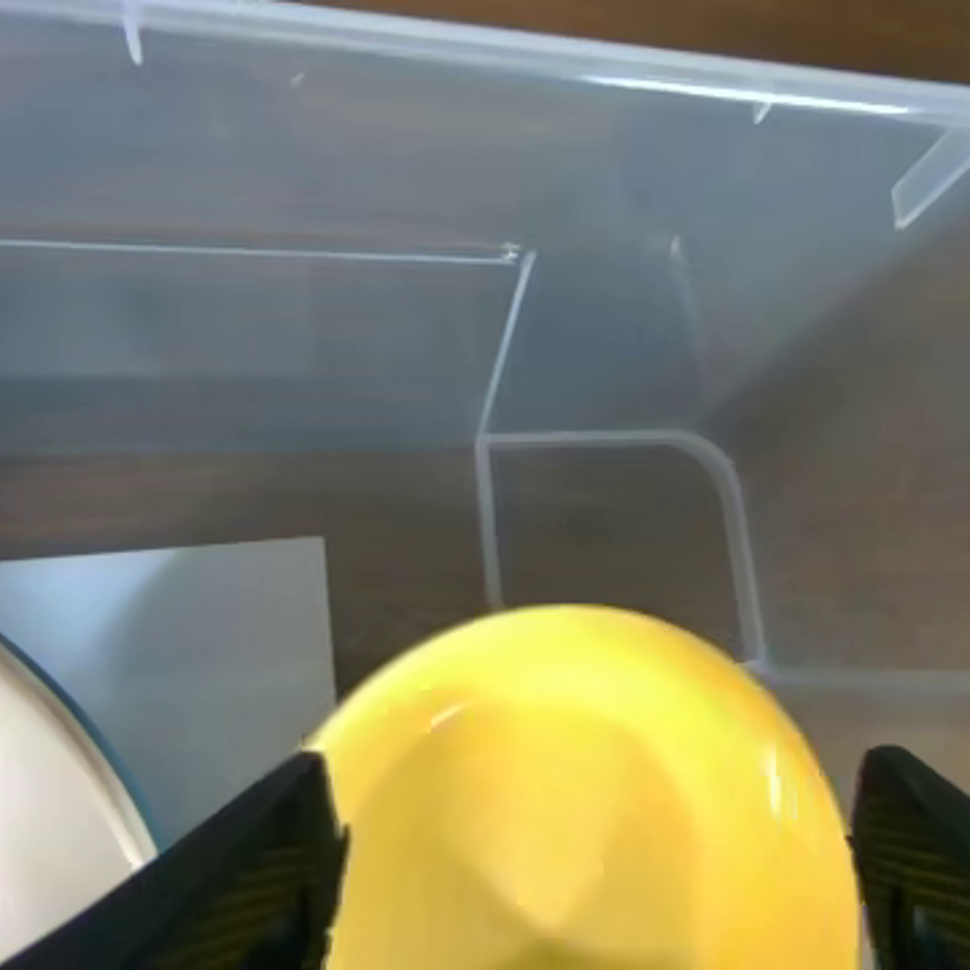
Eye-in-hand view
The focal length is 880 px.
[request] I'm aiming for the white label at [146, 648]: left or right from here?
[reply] Looks like left.
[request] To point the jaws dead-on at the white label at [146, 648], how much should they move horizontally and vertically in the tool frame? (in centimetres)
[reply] The gripper should go 10.4 centimetres to the left and 4.8 centimetres down.
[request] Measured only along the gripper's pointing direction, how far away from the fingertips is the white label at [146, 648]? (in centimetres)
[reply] Something like 9.1 centimetres.
